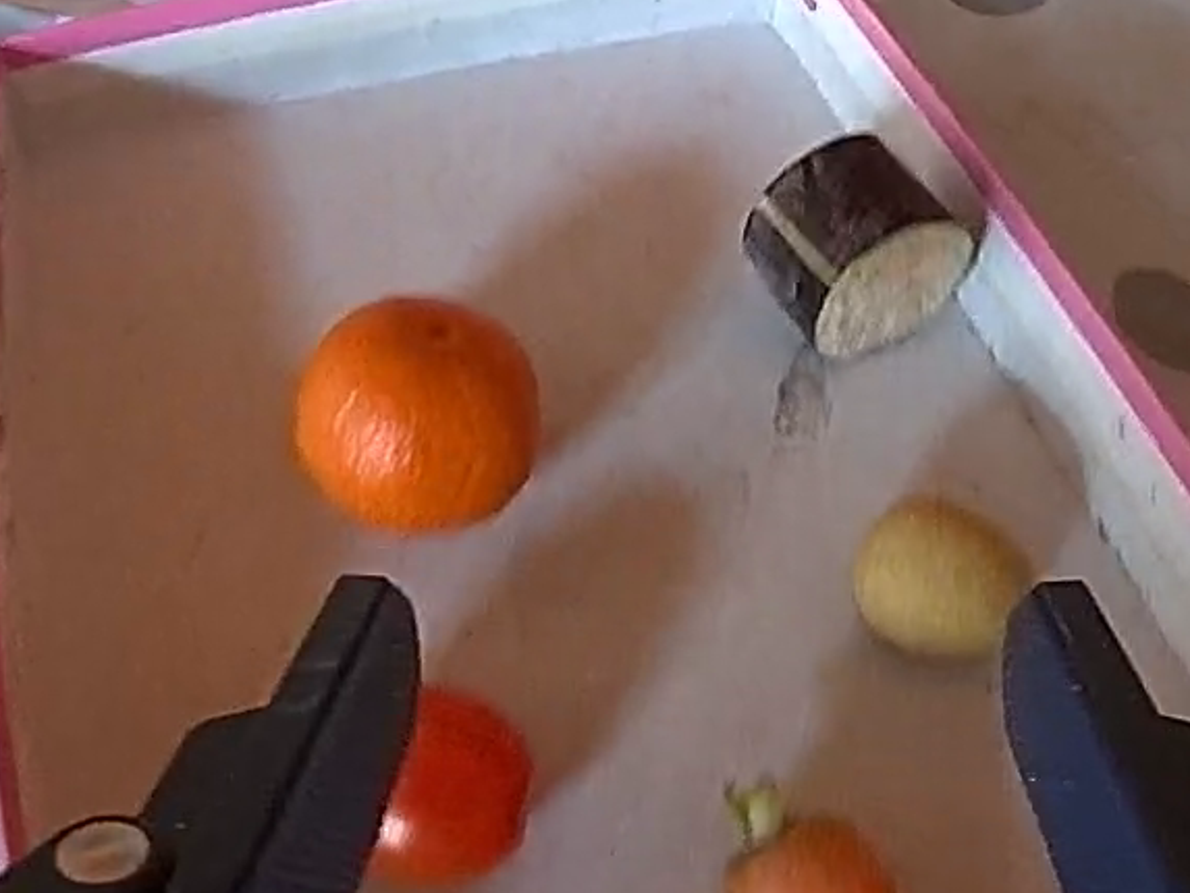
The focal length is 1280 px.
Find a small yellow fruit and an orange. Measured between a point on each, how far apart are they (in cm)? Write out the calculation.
Small yellow fruit: pixel (941, 578), depth ≈ 18.7 cm
Orange: pixel (422, 410), depth ≈ 18.1 cm
Gap across the image ≈ 8.1 cm
Depth gap = 18.7 − 18.1 = 0.6 cm
Distance = √(gap across the image² + depth gap²) = √(8.1² + 0.6²) = 8.1 cm
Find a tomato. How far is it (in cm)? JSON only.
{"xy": [457, 802], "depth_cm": 15.3}
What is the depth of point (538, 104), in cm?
27.4
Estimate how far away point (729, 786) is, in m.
0.180
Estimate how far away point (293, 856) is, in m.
0.077
